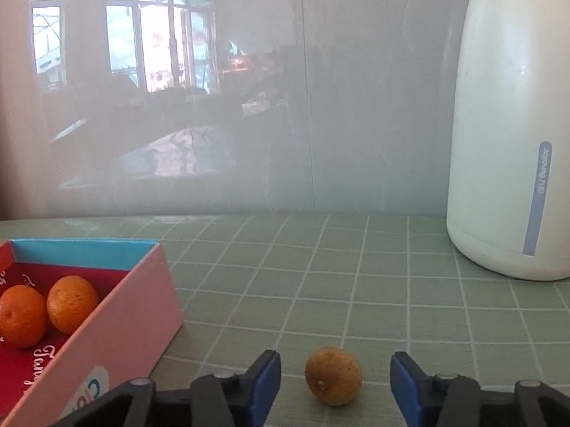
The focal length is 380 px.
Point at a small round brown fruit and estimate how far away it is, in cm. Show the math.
Position in the image: (333, 377)
Opposite edges: (304, 377), (362, 377)
Size in the image = 362 - 304 = 58 px
Real size ≈ 2.6 cm
Depth = focal length * real size / size in the image = 380 * 2.6 / 58 = 17.0 cm
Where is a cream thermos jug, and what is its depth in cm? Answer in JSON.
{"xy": [535, 126], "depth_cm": 20.4}
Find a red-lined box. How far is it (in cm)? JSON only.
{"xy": [141, 310], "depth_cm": 18.2}
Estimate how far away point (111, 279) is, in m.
0.223
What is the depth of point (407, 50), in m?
0.310
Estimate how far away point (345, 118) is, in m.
0.354
